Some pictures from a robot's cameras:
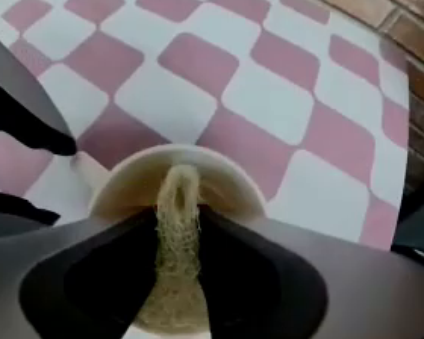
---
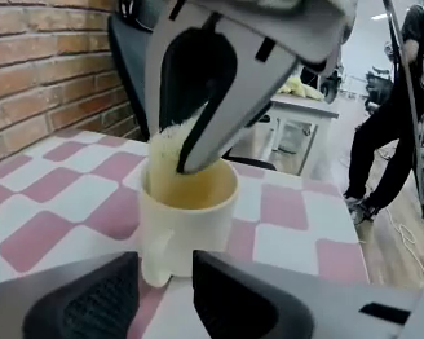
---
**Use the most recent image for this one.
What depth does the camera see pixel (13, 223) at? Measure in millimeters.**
roughly 171 mm

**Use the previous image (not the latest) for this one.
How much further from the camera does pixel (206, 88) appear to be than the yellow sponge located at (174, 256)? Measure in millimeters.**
roughly 120 mm

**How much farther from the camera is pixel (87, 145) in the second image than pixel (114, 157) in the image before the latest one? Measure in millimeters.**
162 mm

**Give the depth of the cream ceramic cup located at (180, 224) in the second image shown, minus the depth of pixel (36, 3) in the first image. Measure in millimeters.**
-92 mm

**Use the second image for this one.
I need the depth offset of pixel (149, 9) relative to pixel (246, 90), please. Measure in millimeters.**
roughly 334 mm

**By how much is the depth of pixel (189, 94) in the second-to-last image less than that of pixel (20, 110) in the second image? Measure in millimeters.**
48 mm

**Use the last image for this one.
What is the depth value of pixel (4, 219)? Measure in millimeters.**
roughly 170 mm

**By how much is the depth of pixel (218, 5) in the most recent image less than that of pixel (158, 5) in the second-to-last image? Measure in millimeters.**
158 mm

